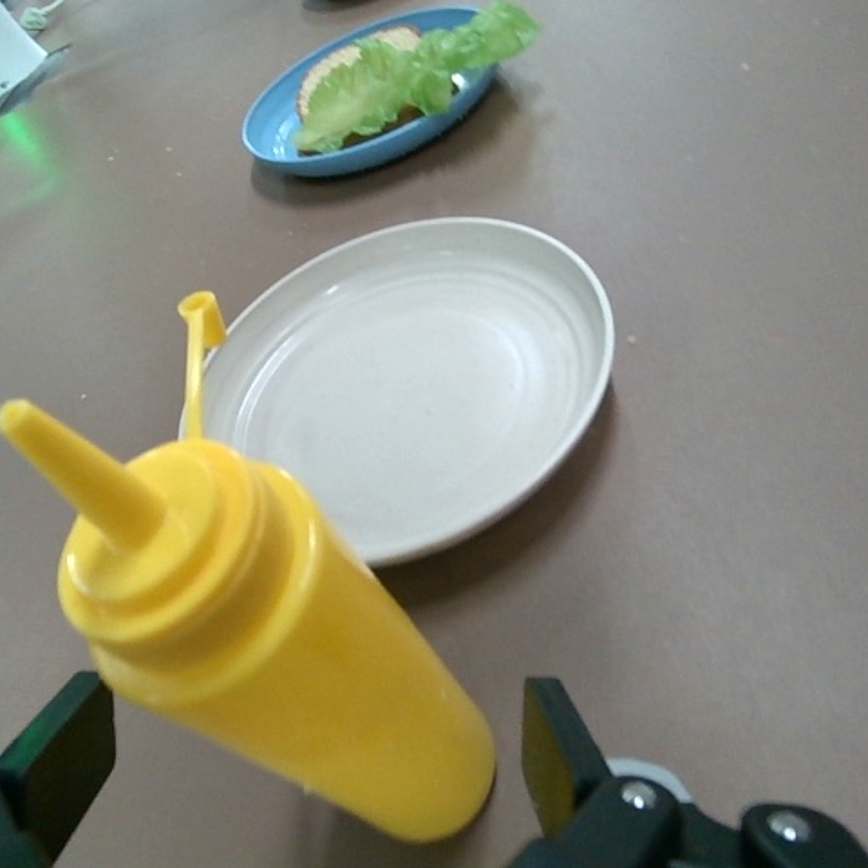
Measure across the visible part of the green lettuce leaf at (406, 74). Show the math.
Real size ≈ 15.6 cm
Edge pixels: (307, 109), (537, 29)
Size in the image = sqrt((537 - 307)^2 + (109 - 29)^2) = 244 px
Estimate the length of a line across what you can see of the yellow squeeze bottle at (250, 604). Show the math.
Real size ≈ 4.5 cm
Edge pixels: (116, 691), (344, 544)
Size in the image = sqrt((344 - 116)^2 + (691 - 544)^2) = 271 px
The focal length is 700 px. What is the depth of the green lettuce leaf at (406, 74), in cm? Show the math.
Distance = focal length * real size / size in the image = 700 * 15.6 / 244 = 44.8 cm
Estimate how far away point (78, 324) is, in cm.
48.4
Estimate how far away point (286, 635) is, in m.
0.111
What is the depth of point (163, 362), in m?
0.419
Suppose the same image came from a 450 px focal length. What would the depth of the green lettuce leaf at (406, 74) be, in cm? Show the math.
Distance = focal length * real size / size in the image = 450 * 15.6 / 244 = 28.8 cm
